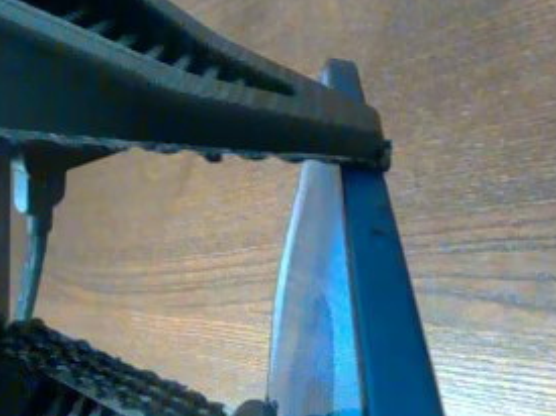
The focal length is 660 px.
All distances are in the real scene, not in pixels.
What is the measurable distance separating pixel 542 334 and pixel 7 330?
164 millimetres

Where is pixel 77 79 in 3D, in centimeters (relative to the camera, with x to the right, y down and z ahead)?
(-2.5, -1.6, 8.4)

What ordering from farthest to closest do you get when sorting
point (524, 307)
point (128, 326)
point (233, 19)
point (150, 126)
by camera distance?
point (128, 326) > point (233, 19) > point (524, 307) > point (150, 126)

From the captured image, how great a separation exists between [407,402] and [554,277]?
16.6 centimetres

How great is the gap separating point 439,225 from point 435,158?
2.7 centimetres

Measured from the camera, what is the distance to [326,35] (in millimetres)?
314

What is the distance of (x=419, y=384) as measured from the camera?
71 millimetres

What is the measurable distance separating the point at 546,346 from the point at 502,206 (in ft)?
0.167

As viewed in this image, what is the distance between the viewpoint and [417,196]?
26.4 centimetres

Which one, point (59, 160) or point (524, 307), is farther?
point (524, 307)

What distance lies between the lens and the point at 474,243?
241 millimetres

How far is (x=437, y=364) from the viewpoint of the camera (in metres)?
0.254

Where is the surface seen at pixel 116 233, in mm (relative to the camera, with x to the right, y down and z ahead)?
(-119, 19, 503)

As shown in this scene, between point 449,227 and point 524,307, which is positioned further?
point 449,227

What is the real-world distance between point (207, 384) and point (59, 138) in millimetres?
322

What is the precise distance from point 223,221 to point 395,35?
0.156 m

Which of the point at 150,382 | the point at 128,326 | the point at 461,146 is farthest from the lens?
the point at 128,326

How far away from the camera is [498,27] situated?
234 millimetres

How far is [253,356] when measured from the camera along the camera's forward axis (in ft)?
1.161

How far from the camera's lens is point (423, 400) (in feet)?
0.226

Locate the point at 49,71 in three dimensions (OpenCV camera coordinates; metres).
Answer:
(-0.028, -0.017, 0.083)

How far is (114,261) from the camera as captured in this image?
50.5 cm
